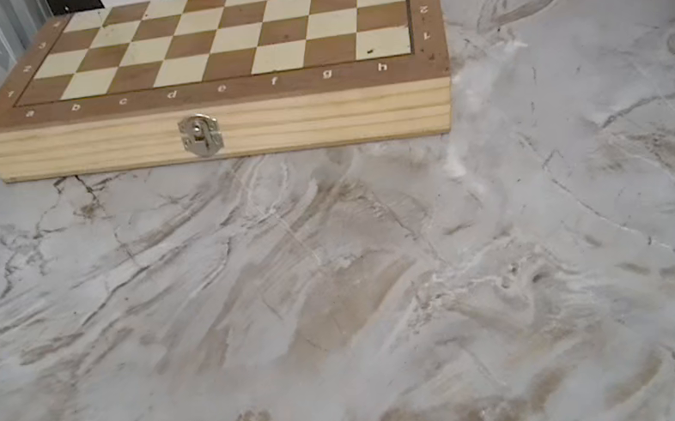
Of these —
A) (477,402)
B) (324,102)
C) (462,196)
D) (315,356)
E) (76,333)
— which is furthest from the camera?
(324,102)

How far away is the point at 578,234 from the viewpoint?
0.770 ft

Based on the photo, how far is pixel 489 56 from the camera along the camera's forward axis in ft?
1.111

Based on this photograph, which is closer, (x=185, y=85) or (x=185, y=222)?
(x=185, y=222)

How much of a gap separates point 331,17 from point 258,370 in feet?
0.637

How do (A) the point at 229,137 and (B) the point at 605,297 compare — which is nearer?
(B) the point at 605,297

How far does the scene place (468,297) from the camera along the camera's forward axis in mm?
218

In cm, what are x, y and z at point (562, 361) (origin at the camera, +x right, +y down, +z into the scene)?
(7.5, 4.8, 19.2)

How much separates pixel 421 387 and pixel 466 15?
0.815 feet

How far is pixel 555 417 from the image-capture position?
178 millimetres

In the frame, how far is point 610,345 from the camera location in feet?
0.639

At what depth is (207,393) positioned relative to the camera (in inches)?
7.83

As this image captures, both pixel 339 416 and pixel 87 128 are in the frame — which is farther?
pixel 87 128

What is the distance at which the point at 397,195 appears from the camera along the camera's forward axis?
26.5cm

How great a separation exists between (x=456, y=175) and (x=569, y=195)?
0.048m

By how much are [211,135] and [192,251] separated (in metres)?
0.064

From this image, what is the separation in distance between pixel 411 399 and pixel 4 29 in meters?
0.438

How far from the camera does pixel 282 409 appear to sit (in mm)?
191

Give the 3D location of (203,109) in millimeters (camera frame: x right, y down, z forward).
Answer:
(-65, -43, 289)

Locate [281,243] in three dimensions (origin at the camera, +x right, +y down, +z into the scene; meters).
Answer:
(-0.025, 0.015, 0.252)

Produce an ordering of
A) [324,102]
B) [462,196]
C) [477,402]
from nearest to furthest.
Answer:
[477,402]
[462,196]
[324,102]

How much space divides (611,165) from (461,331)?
106mm

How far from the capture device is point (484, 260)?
0.757ft
